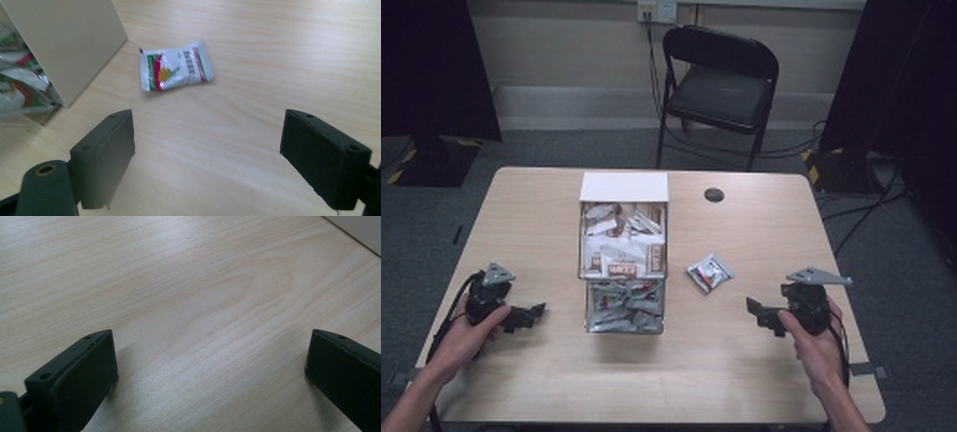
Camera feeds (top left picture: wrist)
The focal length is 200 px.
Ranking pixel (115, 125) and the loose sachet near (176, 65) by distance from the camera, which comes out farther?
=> Of pixel (115, 125) and the loose sachet near (176, 65), the one with the larger depth is the loose sachet near (176, 65).
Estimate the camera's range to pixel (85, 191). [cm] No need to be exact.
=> Pixel (85, 191) appears at a camera distance of 7cm.
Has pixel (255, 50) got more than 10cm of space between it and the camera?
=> yes
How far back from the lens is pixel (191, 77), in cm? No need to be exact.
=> From the lens, pixel (191, 77) is about 21cm away.
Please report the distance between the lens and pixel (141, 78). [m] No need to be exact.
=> Looking through the camera, pixel (141, 78) is about 0.22m away.
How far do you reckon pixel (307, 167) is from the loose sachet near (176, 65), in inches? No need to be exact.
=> The real-world distance between pixel (307, 167) and the loose sachet near (176, 65) is approximately 7in.
